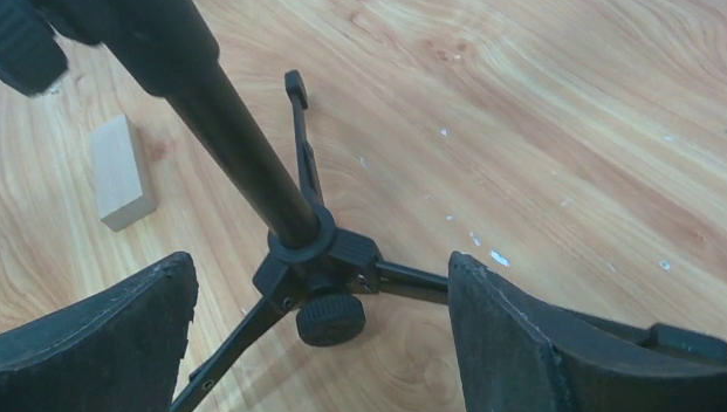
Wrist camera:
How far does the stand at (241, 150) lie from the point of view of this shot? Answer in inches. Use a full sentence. The estimated depth of the stand at (241, 150) from the camera is 4.9 inches.
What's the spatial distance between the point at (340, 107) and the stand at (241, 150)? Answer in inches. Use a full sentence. A straight line from the point at (340, 107) to the stand at (241, 150) would be 5.7 inches long.
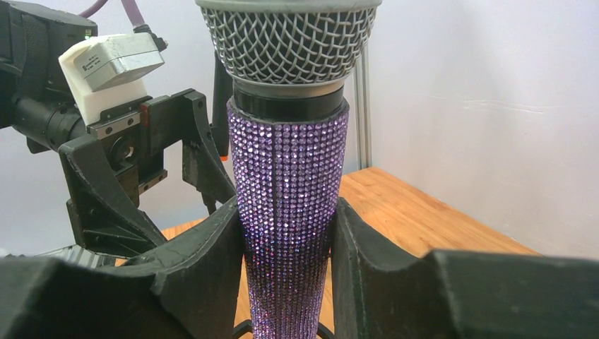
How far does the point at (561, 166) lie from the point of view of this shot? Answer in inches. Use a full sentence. The estimated depth of the point at (561, 166) from the camera is 17.6 inches.
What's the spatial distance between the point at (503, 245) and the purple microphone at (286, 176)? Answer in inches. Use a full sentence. A straight line from the point at (503, 245) to the purple microphone at (286, 176) would be 23.4 inches long.
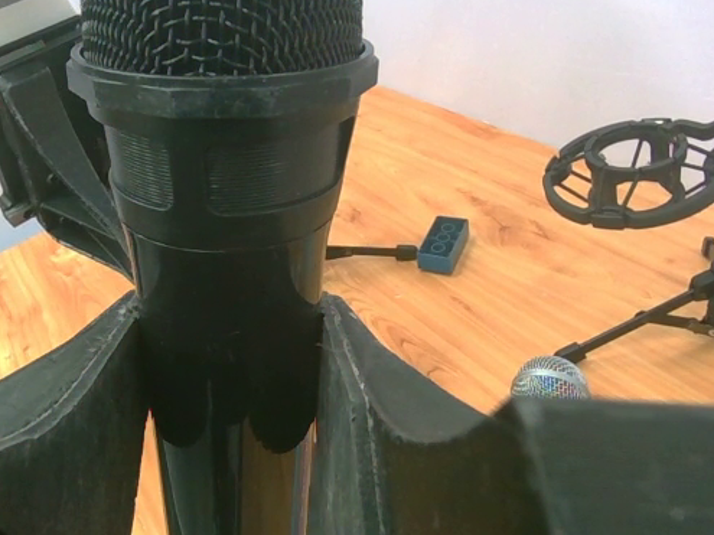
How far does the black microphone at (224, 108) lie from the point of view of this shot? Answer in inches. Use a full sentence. The estimated depth of the black microphone at (224, 108) from the camera is 3.4 inches.
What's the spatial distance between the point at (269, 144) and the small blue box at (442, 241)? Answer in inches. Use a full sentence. A straight line from the point at (269, 144) to the small blue box at (442, 241) would be 21.0 inches long.
